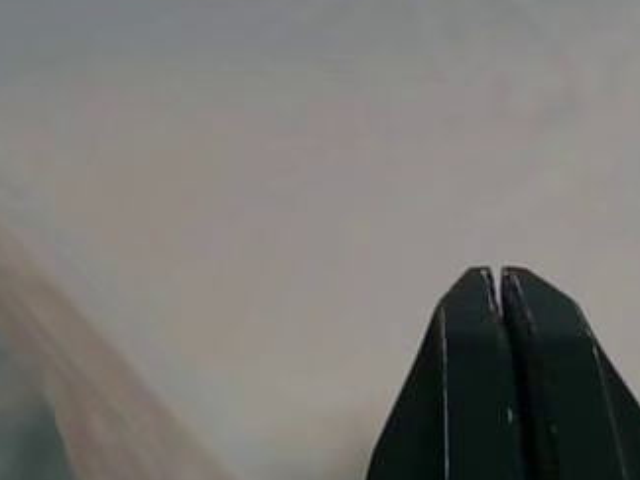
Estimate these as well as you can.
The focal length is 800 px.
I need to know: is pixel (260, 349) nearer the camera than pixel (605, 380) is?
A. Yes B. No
B
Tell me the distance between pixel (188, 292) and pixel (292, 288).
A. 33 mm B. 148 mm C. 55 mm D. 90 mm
C
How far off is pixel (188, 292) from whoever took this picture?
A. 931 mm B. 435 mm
B
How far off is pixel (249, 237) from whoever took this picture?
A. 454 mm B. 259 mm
A
